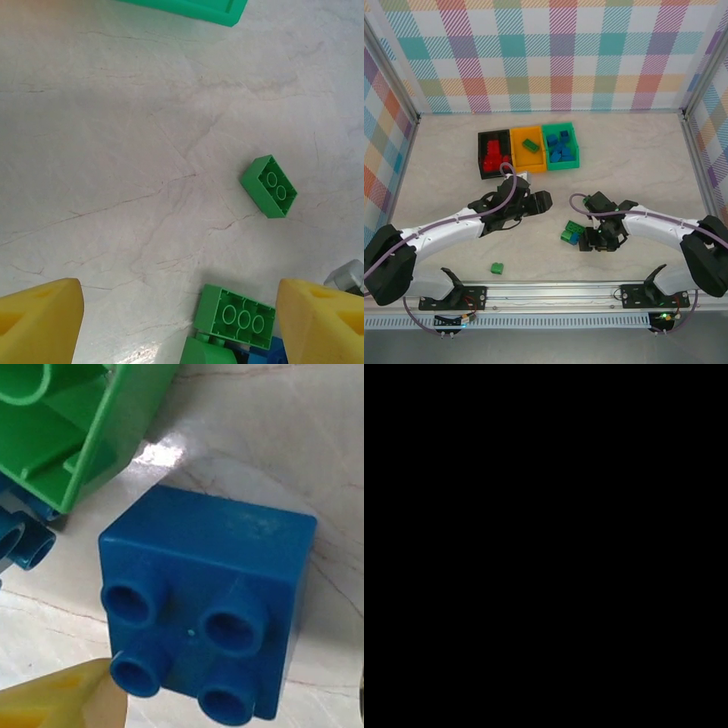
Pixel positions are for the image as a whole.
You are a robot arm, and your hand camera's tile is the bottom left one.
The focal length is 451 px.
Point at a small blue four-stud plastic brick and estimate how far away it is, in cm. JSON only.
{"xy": [207, 596], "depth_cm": 6.8}
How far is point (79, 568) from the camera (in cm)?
10.3
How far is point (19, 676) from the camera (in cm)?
13.3
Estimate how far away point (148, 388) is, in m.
0.063
